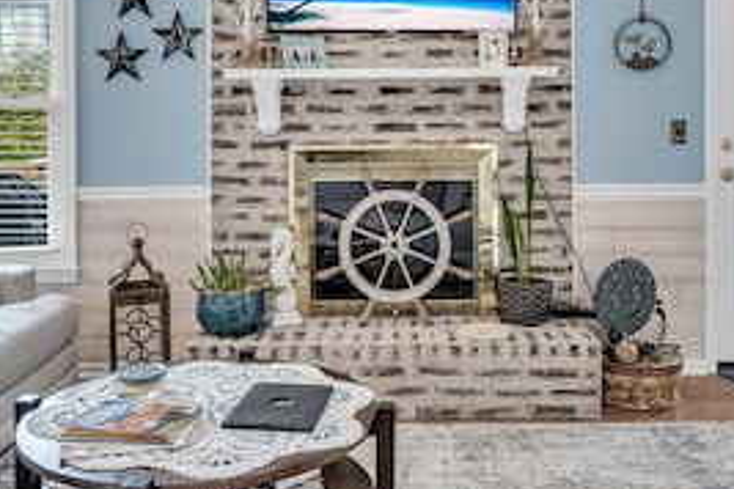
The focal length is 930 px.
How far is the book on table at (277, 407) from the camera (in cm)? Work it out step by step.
Endpoints: (222, 427), (332, 387)
Actual size ≈ 30.3 cm
Size in pixels = √((332 − 222)² + (427 − 387)²) = 117 px
Depth = focal length × actual size ÷ size in pixels = 930 × 30.3 ÷ 117 = 240.8 cm
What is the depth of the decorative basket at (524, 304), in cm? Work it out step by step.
Endpoints: (497, 299), (553, 299)
Actual size ≈ 25.6 cm
Size in pixels = 553 − 497 = 56 px
Depth = focal length × actual size ÷ size in pixels = 930 × 25.6 ÷ 56 = 425.1 cm
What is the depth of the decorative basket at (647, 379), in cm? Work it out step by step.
Endpoints: (602, 378), (682, 378)
Actual size ≈ 33.9 cm
Size in pixels = 682 − 602 = 80 px
Depth = focal length × actual size ÷ size in pixels = 930 × 33.9 ÷ 80 = 394.1 cm
